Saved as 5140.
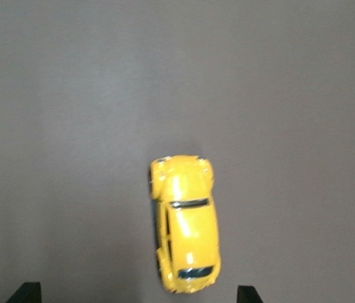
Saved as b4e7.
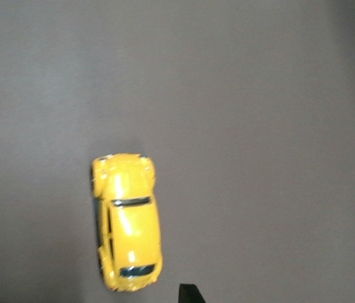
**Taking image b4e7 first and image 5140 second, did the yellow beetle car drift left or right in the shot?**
right

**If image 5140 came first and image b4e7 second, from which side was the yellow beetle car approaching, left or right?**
right

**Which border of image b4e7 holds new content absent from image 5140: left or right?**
right

